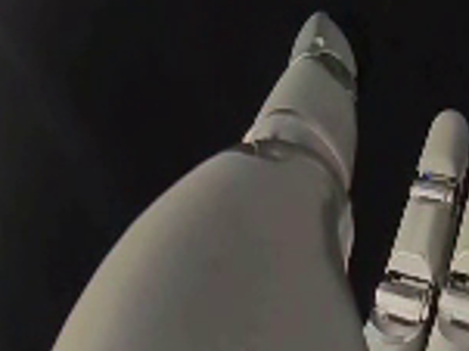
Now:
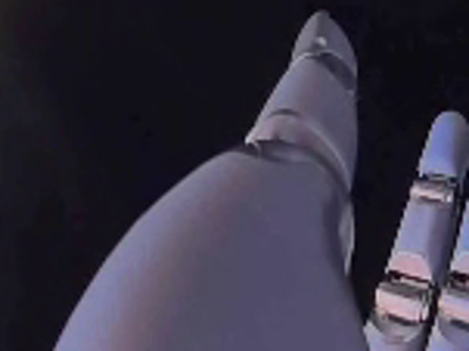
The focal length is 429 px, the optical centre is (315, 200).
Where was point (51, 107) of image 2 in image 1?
[69, 113]
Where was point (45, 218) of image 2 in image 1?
[64, 224]
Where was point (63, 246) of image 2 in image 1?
[83, 252]
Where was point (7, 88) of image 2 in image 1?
[25, 95]
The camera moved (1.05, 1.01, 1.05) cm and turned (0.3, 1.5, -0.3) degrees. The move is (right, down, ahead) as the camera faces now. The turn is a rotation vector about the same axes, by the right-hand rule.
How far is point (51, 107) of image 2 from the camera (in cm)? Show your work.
Same point in image 1: (69, 113)
Lens distortion: too large to triangulate
Depth by eye ≈ 70.7 cm
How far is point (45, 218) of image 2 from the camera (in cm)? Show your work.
Same point in image 1: (64, 224)
Lens distortion: too large to triangulate
Depth by eye ≈ 67.1 cm
